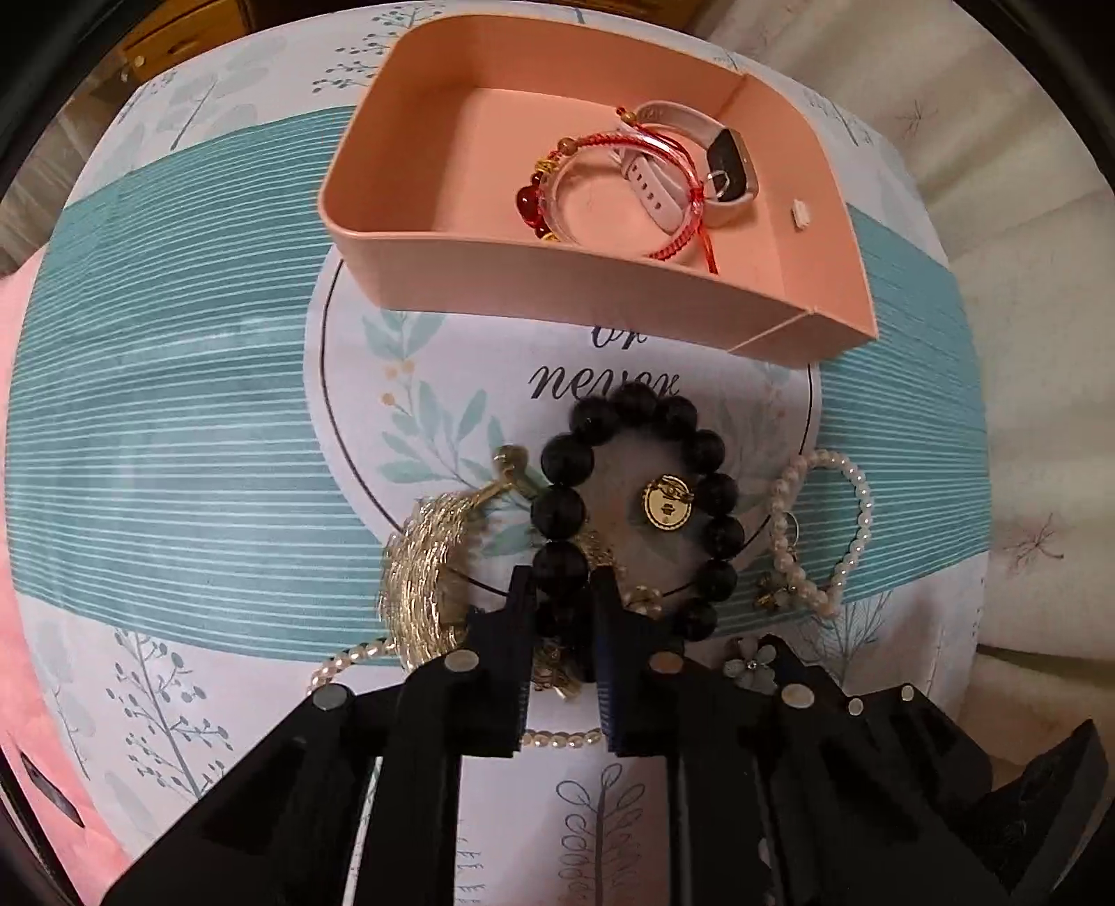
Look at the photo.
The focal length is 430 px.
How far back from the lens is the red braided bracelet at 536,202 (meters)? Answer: I'd say 0.128 meters.
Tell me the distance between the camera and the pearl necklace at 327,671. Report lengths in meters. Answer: Maybe 0.118 meters.
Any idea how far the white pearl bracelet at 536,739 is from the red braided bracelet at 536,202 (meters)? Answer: Roughly 0.188 meters in a straight line.
